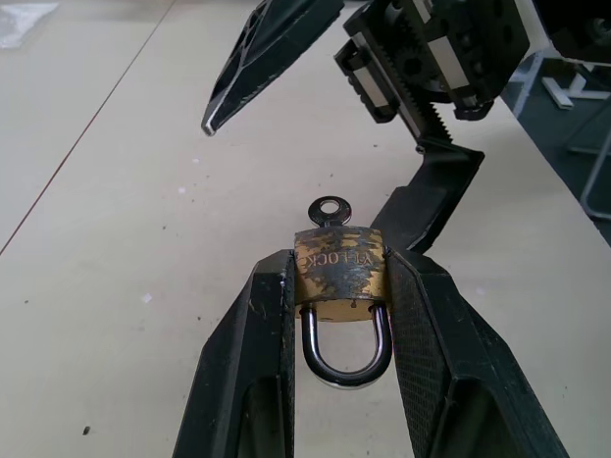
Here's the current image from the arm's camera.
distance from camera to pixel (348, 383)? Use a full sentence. The distance between the camera and pixel (348, 383) comes out to 0.083 meters.
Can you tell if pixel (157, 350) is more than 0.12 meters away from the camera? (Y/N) Y
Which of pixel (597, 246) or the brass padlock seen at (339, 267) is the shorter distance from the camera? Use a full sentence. Checking pixel (597, 246) against the brass padlock seen at (339, 267), the one with less depth is the brass padlock seen at (339, 267).
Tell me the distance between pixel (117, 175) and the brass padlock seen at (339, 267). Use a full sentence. Between pixel (117, 175) and the brass padlock seen at (339, 267), the distance is 0.253 meters.
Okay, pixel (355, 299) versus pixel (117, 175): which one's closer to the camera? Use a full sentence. Of pixel (355, 299) and pixel (117, 175), the camera is closer to pixel (355, 299).
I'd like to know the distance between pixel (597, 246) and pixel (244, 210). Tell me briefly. The distance separating pixel (597, 246) and pixel (244, 210) is roughly 0.232 meters.
